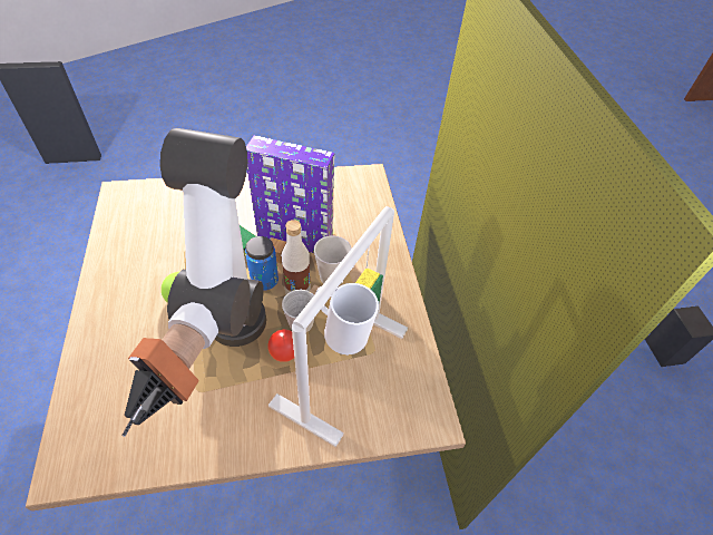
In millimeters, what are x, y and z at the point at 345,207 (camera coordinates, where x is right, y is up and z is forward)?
(-29, 166, 1394)

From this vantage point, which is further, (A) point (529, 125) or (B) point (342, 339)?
(A) point (529, 125)

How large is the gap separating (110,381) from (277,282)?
1.365ft

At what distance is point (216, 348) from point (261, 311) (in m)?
0.124

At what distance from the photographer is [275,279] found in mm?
1189

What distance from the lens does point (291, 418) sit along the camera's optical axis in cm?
99.2

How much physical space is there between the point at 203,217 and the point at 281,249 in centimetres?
44.8

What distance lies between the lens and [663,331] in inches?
79.88

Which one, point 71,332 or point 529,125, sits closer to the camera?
point 529,125

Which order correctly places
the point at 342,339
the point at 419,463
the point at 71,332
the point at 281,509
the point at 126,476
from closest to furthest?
the point at 342,339
the point at 126,476
the point at 71,332
the point at 281,509
the point at 419,463

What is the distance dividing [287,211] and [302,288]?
0.624ft

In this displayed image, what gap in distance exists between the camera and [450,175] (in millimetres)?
1412

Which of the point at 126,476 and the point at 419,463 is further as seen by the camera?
the point at 419,463

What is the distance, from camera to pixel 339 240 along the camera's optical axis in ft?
3.896

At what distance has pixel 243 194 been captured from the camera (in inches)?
55.42

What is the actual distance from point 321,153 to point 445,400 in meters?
0.588

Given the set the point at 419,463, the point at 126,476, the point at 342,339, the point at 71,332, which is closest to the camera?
the point at 342,339

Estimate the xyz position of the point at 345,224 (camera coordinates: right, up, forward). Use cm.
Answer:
(-2.9, 11.6, 135.3)

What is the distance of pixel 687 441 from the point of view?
1.867 m

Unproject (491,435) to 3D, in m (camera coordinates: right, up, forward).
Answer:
(0.347, -0.430, 1.284)

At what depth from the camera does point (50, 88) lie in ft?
7.735

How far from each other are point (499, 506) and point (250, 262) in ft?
4.034

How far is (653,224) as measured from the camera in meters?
0.657
